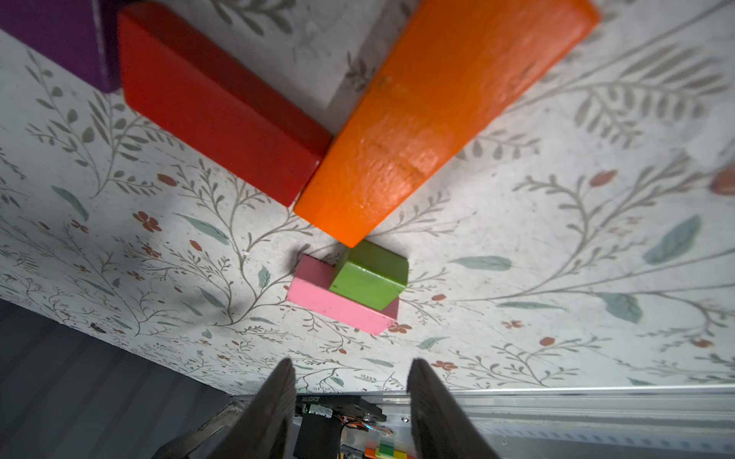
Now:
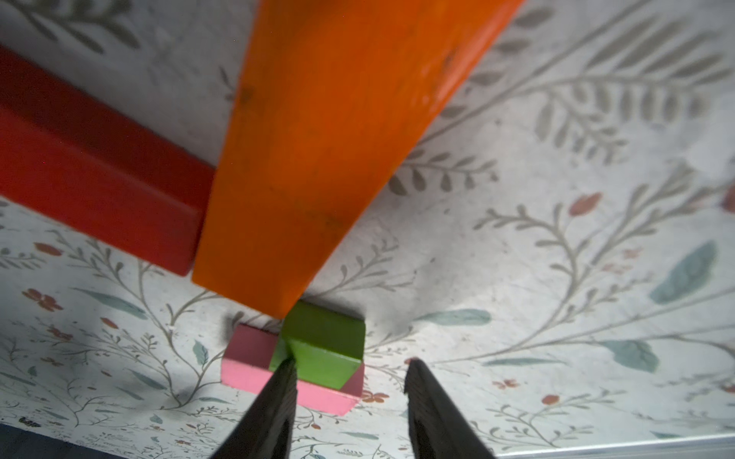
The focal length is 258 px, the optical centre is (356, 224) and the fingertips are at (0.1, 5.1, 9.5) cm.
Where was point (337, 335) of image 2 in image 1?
[388, 267]
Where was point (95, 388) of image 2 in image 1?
[164, 302]
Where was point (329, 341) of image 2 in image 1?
[383, 270]
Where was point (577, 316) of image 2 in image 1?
[581, 269]
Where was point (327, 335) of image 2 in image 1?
[381, 266]
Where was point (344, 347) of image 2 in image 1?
[394, 275]
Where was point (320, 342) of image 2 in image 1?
[376, 269]
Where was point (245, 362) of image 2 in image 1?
[311, 281]
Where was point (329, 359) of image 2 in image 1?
[381, 284]
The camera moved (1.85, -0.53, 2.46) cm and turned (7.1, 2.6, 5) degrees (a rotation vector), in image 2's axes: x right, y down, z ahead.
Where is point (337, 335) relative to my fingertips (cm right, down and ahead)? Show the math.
Match in image 1: (388, 267)
Lens distortion: small
Without the rotation = (388, 267) rotated by (-7.1, -2.6, -5) degrees = (382, 298)
Disparity in x = 382 - 337 = 45 px
Pixels from centre = 382 - 356 = 26 px
Depth = (focal length · move right - pixels from centre · move ahead) / disparity = (258 · 1.85 - 26 · 2.46) / 45 = (477.3 - 63.96) / 45 = 413.34 / 45 = 9.2 cm
Right of the camera ≈ -0.7 cm
Down from the camera ≈ 3.7 cm
Offset = (right, down, depth) - fingertips = (-0.7, 3.7, 9.2) - (0.1, 5.1, 9.5) = (-0.8, -1.4, -0.3) cm
Between the fingers? maybe
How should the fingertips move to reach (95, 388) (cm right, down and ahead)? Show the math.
Match in image 1: (164, 302)
Lens distortion: small
Without the rotation = (164, 302) rotated by (-7.1, -2.6, -5) degrees = (144, 361)
Disparity in x = 144 - 95 = 49 px
Pixels from centre = 144 - 356 = -212 px
Depth = (focal length · move right - pixels from centre · move ahead) / disparity = (258 · 1.85 - (-212) · 2.46) / 49 = (477.3 - (-521.52)) / 49 = 998.82 / 49 = 20.4 cm
Right of the camera ≈ -20.7 cm
Down from the camera ≈ 12.2 cm
Offset = (right, down, depth) - fingertips = (-20.7, 12.2, 20.4) - (0.1, 5.1, 9.5) = (-20.8, 7.1, 10.9) cm
Between the fingers? no
